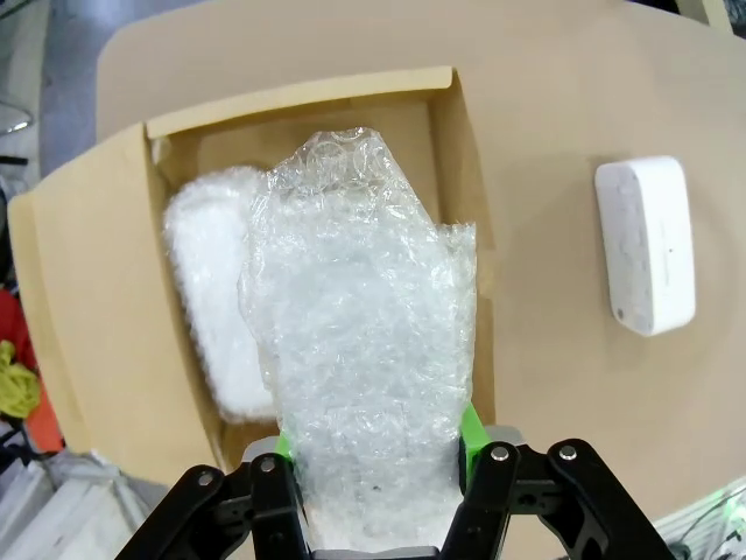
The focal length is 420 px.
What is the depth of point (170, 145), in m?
0.221
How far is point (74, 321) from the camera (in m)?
0.258
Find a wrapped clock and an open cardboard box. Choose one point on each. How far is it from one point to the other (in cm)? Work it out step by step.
Wrapped clock: at (361, 337), depth ~ 10.3 cm
Open cardboard box: at (461, 200), depth ~ 26.0 cm
Offset across the image ~ 8.8 cm
Depth offset = 26.0 - 10.3 = 15.7 cm
Total distance = sqrt(offset across the image**2 + depth offset**2) = sqrt(8.8**2 + 15.7**2) = 18.0 cm
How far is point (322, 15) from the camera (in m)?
0.280
